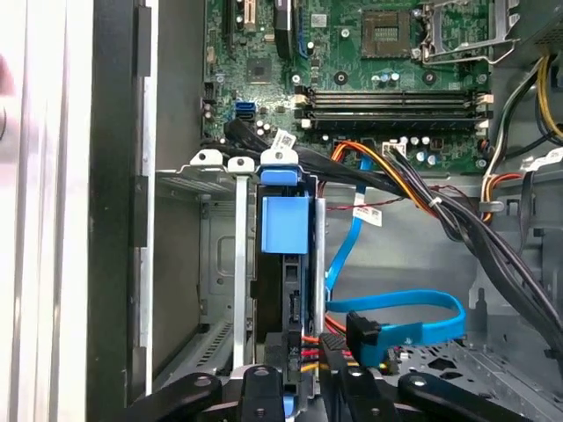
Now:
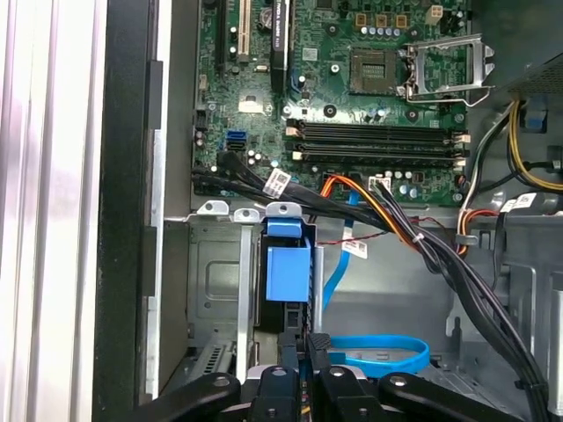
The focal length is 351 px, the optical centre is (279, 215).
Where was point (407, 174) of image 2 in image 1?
[425, 140]
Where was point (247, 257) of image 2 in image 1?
[243, 210]
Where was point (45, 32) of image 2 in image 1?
[60, 16]
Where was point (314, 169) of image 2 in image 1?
[325, 137]
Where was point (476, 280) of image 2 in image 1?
[500, 244]
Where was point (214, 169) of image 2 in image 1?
[222, 141]
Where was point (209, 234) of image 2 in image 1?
[221, 209]
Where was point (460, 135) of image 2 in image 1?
[482, 96]
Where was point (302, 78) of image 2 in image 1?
[310, 45]
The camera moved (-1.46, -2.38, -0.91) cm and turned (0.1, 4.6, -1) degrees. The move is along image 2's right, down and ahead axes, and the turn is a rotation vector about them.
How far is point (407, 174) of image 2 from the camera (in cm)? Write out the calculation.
Match in image 1: (425, 140)
Lens distortion: small
Corrected for the turn = (425, 140) rotated by (-0.1, -4.6, 1) degrees = (394, 145)
Parallax in y = 145 − 174 = -29 px
Pixels from centre = 145 − 215 = -70 px
Depth = (focal length × move down − pixels from centre × move ahead) ÷ parallax = (351 × (-2.38) − (-70) × (-0.91)) ÷ (-29) = (-835.38 − 63.7) ÷ (-29) = -899.08 ÷ (-29) = 31.0 cm
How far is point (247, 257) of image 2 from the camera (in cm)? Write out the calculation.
Match in image 1: (243, 210)
Lens distortion: small
Corrected for the turn = (243, 210) rotated by (-0.1, -4.6, 1) degrees = (214, 210)
Parallax in y = 210 − 257 = -47 px
Pixels from centre = 210 − 215 = -5 px
Depth = (focal length × move down − pixels from centre × move ahead) ÷ parallax = (351 × (-2.38) − (-5) × (-0.91)) ÷ (-47) = (-835.38 − 4.55) ÷ (-47) = -839.93 ÷ (-47) = 17.9 cm
